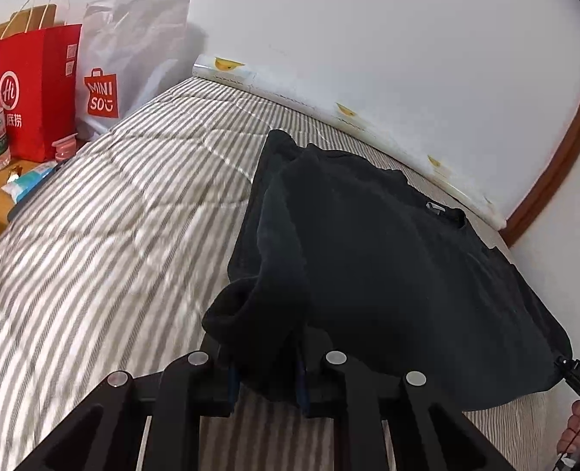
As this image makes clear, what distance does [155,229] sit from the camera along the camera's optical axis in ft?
0.542

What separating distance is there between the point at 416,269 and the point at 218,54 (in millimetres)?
505

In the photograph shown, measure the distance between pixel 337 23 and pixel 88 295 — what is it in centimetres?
55.0

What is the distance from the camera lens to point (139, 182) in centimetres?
18.7

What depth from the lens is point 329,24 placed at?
15.03 inches

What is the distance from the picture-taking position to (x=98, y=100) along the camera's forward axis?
1.139ft

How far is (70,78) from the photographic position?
30.2 cm

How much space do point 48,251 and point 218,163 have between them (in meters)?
0.174

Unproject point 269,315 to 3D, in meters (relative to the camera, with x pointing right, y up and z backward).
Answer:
(-0.007, -0.028, -0.088)

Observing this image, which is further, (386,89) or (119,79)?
(386,89)

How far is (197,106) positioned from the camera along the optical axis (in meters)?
0.317

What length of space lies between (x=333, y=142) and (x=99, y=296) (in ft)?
1.288

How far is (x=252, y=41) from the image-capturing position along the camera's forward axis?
40.9cm

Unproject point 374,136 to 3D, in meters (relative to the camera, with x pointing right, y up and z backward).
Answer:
(0.169, 0.192, -0.478)

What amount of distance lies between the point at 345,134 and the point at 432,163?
0.225 meters

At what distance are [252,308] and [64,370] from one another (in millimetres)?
105

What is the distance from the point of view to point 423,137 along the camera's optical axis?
0.523 m

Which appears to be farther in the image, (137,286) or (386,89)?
(386,89)

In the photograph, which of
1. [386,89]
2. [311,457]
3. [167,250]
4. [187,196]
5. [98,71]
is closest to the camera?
[311,457]

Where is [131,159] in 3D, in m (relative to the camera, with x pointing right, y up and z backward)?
(-0.140, 0.069, -0.201)

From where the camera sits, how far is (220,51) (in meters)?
0.418

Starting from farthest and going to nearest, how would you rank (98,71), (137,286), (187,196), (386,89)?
(386,89)
(98,71)
(187,196)
(137,286)

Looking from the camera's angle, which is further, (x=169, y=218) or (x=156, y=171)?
(x=156, y=171)
